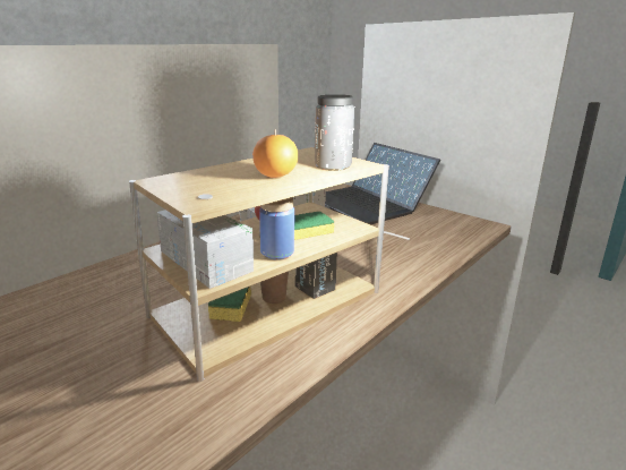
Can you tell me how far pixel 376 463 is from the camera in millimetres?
1531

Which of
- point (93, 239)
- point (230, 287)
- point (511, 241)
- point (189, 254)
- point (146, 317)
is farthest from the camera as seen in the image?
point (511, 241)

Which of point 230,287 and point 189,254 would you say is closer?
point 189,254

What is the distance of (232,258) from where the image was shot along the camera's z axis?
0.691 metres

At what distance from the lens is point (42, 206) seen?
1204 mm

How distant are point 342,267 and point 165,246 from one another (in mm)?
463

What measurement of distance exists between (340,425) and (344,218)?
1.011 m

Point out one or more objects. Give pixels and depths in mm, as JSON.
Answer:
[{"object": "sponge", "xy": [230, 306], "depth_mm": 819}, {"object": "jar", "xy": [277, 229], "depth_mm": 745}, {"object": "laptop", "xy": [400, 186], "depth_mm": 1481}, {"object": "box", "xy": [317, 276], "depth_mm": 901}]

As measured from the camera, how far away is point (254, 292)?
0.931 metres

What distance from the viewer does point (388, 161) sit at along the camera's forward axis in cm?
155.0

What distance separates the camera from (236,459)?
2.000ft

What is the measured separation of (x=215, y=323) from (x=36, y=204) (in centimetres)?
77.1

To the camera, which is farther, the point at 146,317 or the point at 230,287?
the point at 146,317

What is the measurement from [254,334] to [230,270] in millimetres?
166

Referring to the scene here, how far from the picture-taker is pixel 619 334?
2258mm

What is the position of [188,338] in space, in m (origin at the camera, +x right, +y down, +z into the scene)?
(-0.228, 0.188, 0.782)

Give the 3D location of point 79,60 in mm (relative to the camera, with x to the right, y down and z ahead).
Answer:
(-685, -511, 1160)

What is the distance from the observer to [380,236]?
3.010ft
